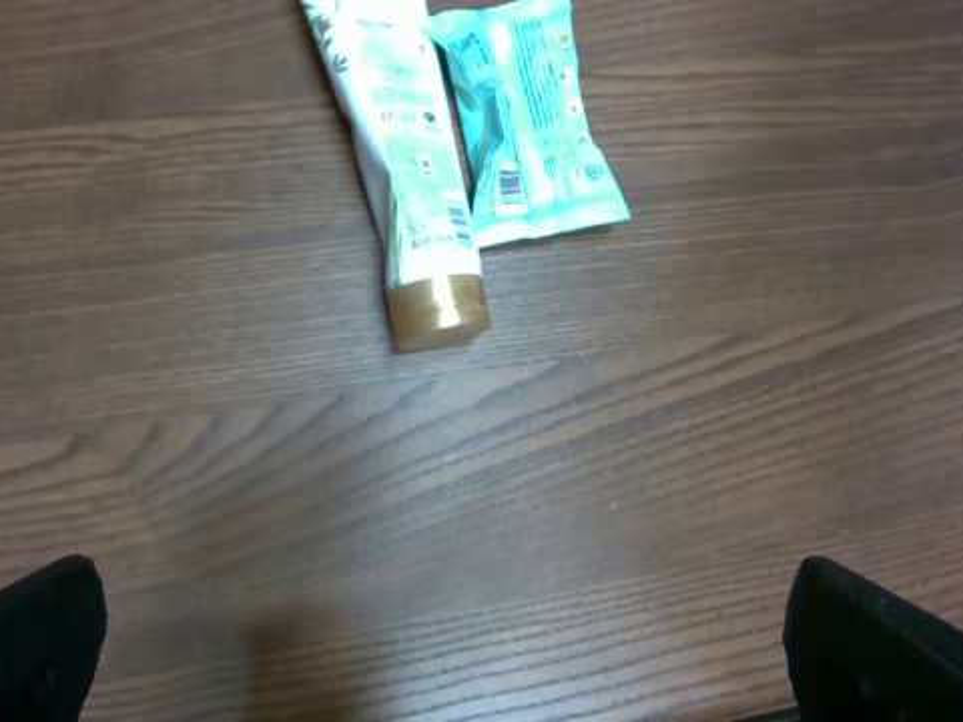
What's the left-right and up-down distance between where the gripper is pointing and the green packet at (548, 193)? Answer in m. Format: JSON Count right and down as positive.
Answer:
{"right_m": 0.060, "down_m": -0.002}
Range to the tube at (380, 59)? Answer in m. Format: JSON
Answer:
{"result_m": 0.327}
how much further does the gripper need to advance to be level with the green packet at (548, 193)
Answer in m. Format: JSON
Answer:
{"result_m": 0.274}
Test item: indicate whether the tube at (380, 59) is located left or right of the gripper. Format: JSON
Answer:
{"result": "left"}
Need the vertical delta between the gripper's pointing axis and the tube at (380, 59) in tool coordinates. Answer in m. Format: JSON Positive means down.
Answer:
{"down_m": -0.066}
